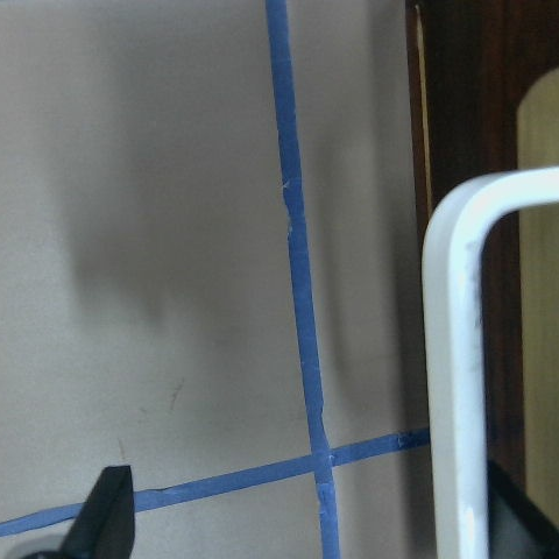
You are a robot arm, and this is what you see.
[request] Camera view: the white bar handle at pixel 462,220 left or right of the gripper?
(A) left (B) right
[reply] B
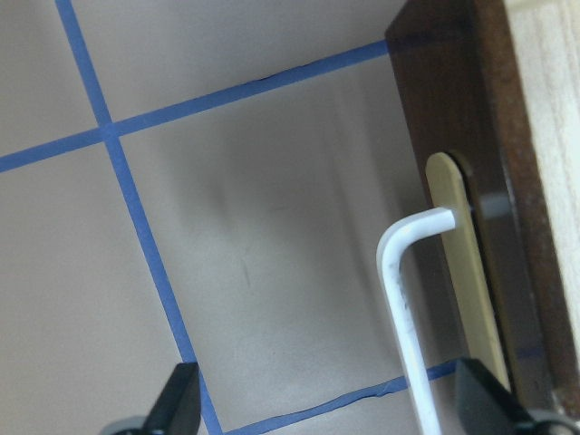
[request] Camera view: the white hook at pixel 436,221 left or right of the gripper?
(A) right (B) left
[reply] A
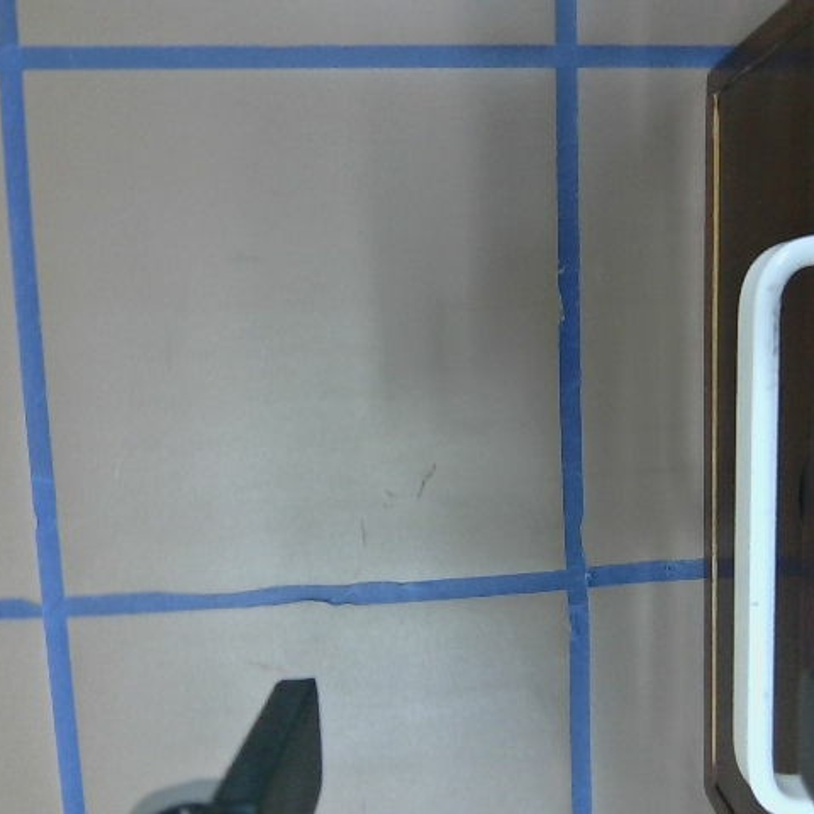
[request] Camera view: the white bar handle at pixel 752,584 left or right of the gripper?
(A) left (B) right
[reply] B
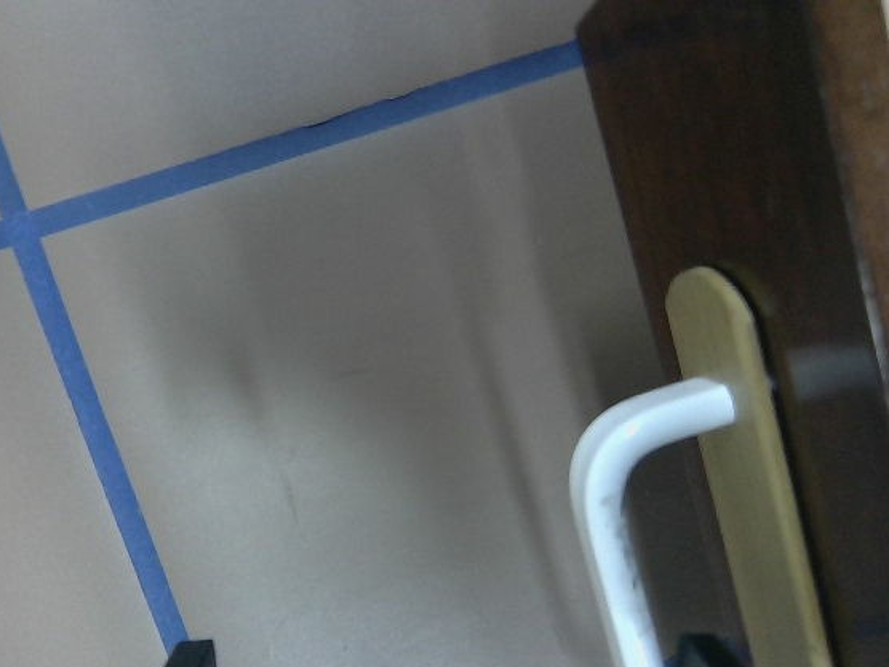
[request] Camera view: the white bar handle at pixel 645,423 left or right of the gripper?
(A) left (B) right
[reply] B
